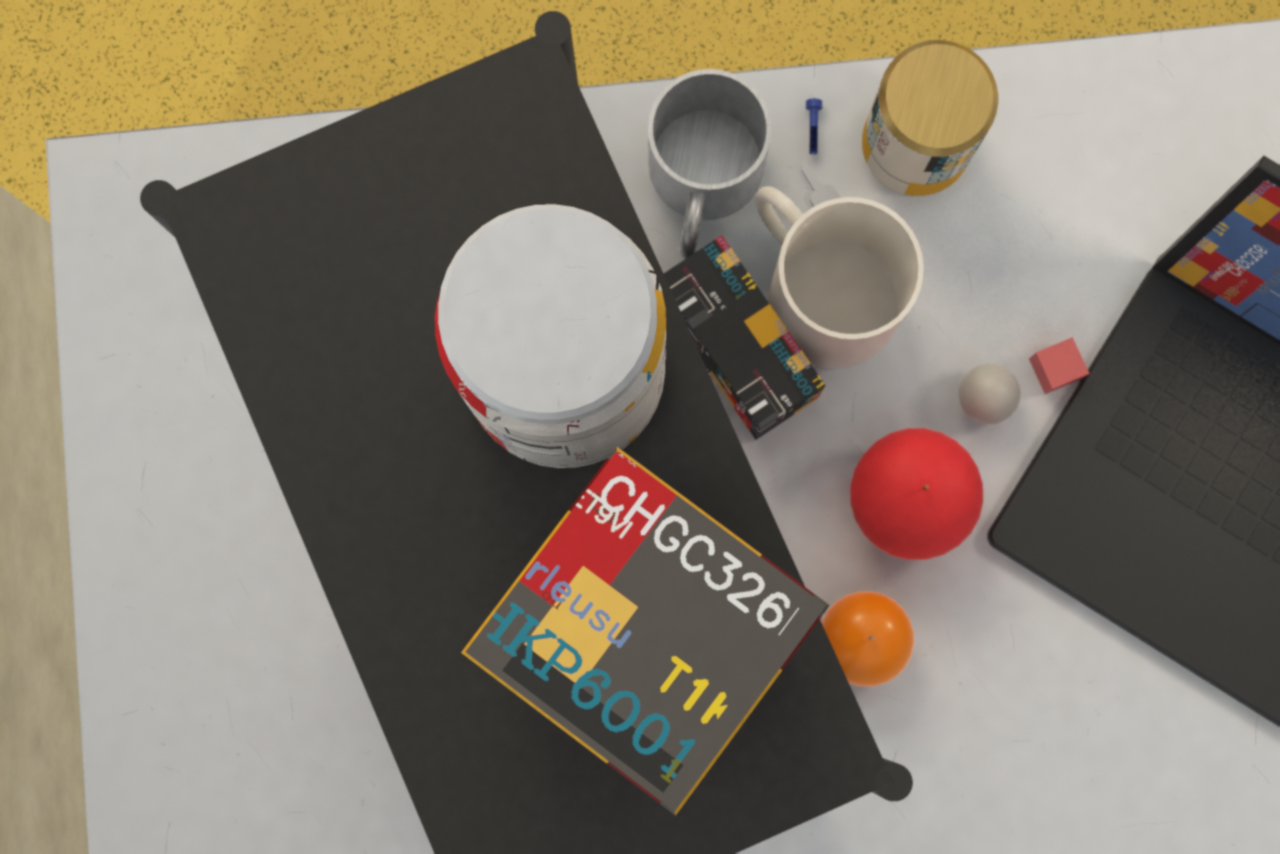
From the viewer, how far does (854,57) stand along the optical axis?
6.594 ft

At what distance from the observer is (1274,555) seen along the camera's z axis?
50.06 inches

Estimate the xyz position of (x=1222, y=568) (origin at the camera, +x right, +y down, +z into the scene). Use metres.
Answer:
(0.376, 0.091, 1.272)

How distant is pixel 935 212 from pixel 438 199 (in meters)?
0.624

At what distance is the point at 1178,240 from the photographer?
1.248 metres

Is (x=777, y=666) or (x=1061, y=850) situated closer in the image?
(x=777, y=666)

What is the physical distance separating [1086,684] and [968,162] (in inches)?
13.65

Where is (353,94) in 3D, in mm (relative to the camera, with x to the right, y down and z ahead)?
(-293, -340, 2009)

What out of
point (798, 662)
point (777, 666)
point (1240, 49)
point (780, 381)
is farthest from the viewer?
point (1240, 49)

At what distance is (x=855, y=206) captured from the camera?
1210 millimetres

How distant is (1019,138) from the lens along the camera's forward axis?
4.334ft

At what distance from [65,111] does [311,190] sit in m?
1.353

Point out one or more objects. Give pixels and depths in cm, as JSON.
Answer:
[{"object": "bolt", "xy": [813, 125], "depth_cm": 131.4}, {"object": "mug", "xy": [841, 275], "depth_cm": 130.6}]

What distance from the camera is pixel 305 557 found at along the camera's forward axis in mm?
1290

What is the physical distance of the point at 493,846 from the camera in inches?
28.61

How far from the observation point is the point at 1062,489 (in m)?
1.279

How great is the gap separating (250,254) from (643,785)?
316 mm
